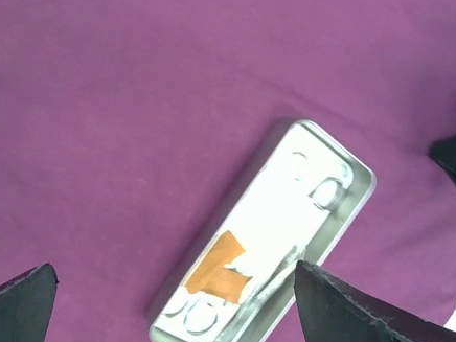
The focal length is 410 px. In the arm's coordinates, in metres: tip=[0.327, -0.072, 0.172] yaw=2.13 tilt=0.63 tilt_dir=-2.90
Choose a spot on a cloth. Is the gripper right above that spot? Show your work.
Cloth: pixel (64, 103)
Going straight down, the gripper lands at: (135, 183)
Gap right in the image ≈ -0.047 m
Gap up in the image ≈ 0.057 m
Image right, in the arm's axes = (cos(yaw), sin(yaw)) = (cos(2.13), sin(2.13)) = (-0.531, 0.848)
Image up, in the arm's axes = (-sin(yaw), cos(yaw)) = (-0.848, -0.531)
Move = gap right × image right + gap up × image up = -0.047 × (-0.531, 0.848) + 0.057 × (-0.848, -0.531) = (-0.023, -0.070) m
Target = tip + move = (0.327, -0.072) + (-0.023, -0.070) = (0.304, -0.142) m
Length of the move = √((-0.023)² + (-0.070)²) = 0.074 m
Lined up (within 0.02 m)? 0.074 ≥ 0.02, so no
